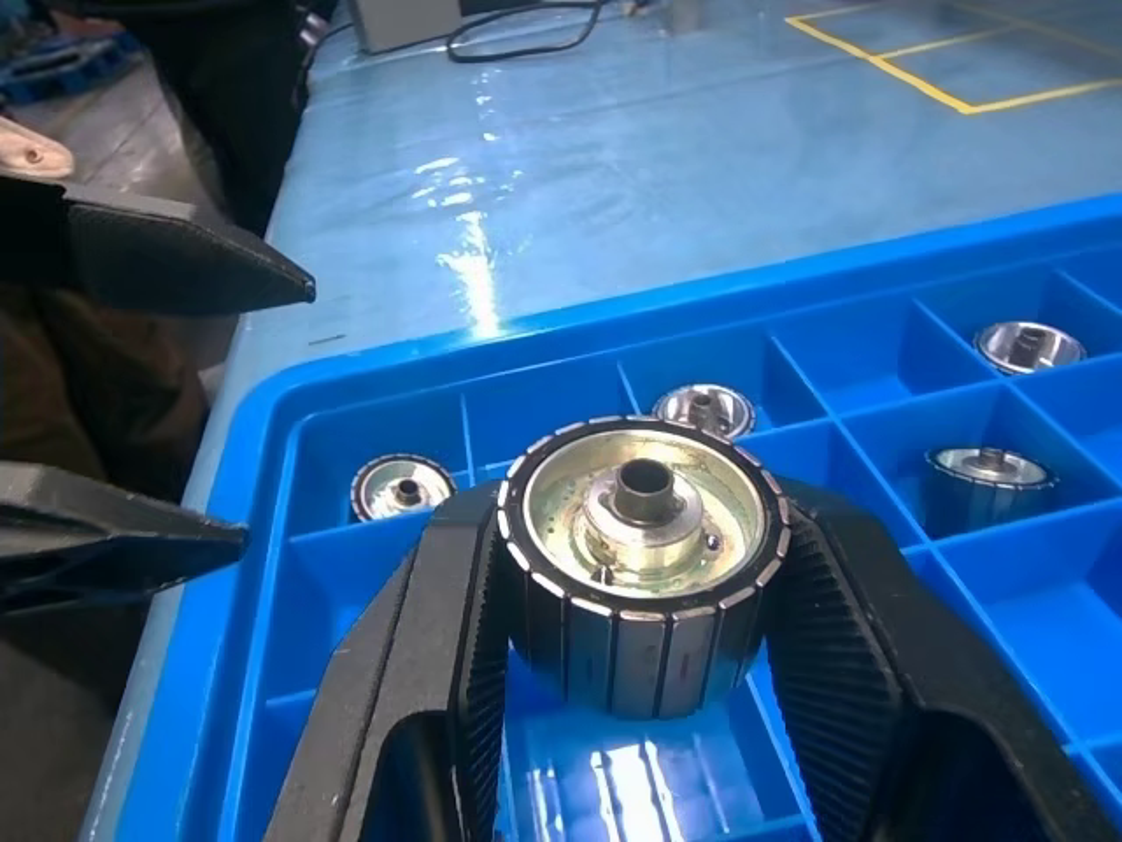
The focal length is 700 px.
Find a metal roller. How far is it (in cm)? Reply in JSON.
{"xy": [644, 530], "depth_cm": 7.9}
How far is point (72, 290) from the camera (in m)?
0.148
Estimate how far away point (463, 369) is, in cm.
22.3
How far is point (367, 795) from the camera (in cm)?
5.3
